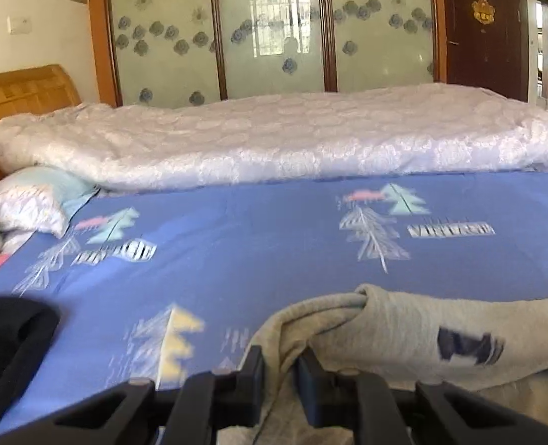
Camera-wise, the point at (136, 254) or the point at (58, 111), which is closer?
That would be the point at (136, 254).
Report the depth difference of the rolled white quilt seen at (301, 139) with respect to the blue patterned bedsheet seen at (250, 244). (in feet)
The gap is 1.1 feet.
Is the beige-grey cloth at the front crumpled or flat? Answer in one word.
Crumpled
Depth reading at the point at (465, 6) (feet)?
About 6.6 feet.
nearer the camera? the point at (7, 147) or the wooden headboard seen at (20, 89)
The point at (7, 147) is nearer the lens.
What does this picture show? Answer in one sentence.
A beige-grey piece of fabric lies on a bed with a blue patterned sheet, with a pale quilt along the far side and dark gripper parts at the bottom edge.
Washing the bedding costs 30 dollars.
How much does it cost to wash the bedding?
30 dollars
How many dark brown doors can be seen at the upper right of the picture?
There is one dark brown door.
